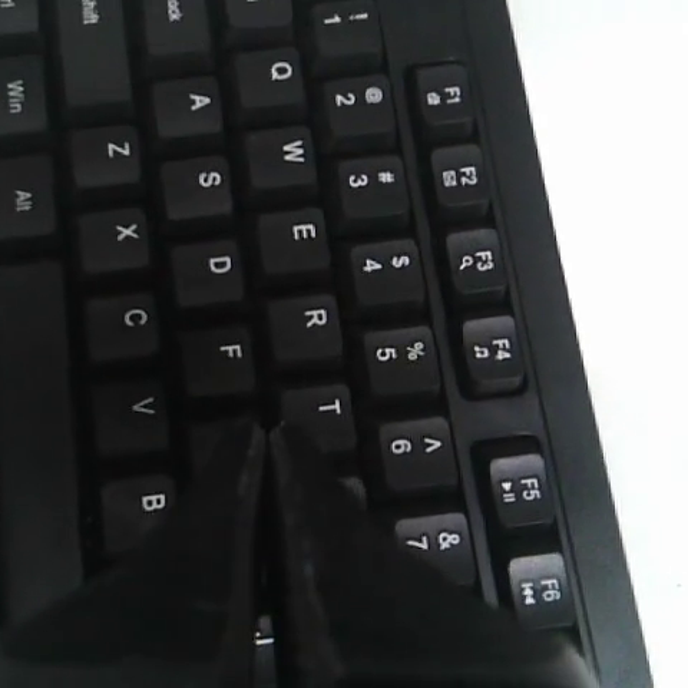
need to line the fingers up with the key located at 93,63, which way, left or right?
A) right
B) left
B
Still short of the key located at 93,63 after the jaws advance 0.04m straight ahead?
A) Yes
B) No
A
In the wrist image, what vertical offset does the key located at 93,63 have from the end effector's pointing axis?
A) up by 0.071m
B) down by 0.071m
A
